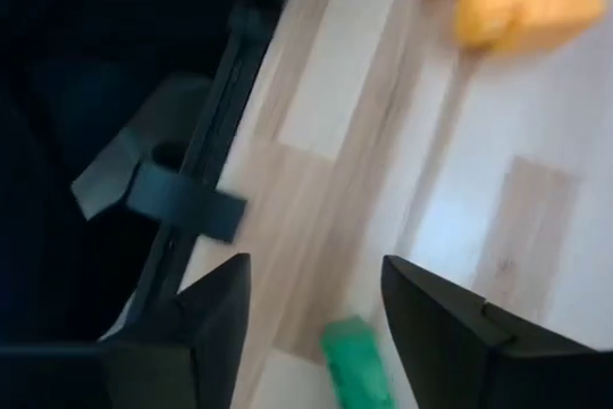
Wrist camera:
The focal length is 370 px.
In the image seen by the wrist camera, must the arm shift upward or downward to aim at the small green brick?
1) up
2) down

2

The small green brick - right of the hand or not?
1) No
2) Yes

2

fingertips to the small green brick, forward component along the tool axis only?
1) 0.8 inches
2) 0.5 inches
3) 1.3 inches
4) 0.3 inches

3

